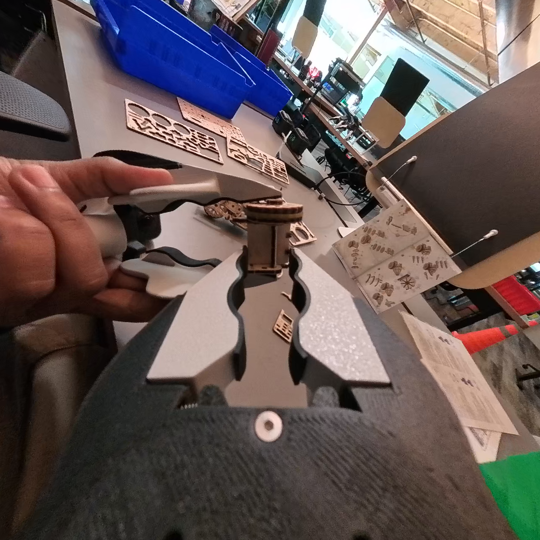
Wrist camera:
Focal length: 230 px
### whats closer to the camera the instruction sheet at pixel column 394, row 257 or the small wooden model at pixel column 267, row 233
The small wooden model, I think.

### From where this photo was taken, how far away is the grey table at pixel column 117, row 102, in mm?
Maybe 373 millimeters.

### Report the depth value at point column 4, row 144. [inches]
Maybe 13.0 inches.

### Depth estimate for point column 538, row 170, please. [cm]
Roughly 40.7 centimeters.

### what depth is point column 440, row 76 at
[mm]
Point column 440, row 76 sits about 4887 millimeters away.

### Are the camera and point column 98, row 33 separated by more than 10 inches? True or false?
true

